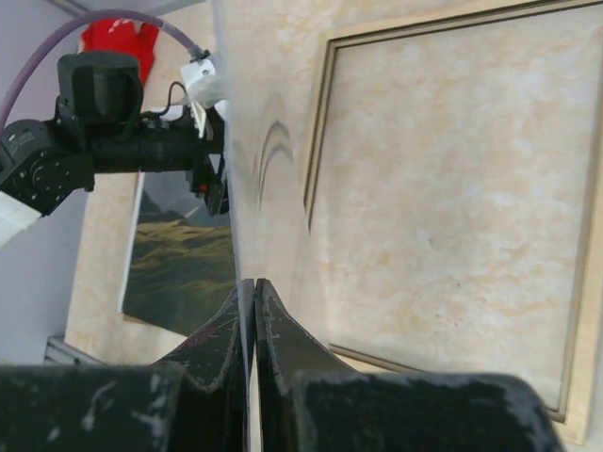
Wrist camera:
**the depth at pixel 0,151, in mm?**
357 mm

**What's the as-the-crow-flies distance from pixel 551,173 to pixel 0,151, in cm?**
53.7 cm

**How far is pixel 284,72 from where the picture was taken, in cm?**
61.9 cm

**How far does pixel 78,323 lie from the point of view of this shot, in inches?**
32.1 in

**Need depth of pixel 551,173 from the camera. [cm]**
42.9 cm

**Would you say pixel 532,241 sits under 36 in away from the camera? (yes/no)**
Yes

